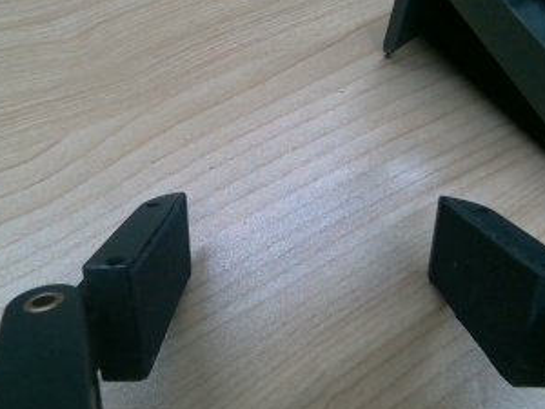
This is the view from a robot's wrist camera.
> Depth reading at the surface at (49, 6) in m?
0.159 m.
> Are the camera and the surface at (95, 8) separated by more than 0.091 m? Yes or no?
Yes.
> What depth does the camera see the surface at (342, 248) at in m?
0.109 m.
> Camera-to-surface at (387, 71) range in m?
0.143 m.
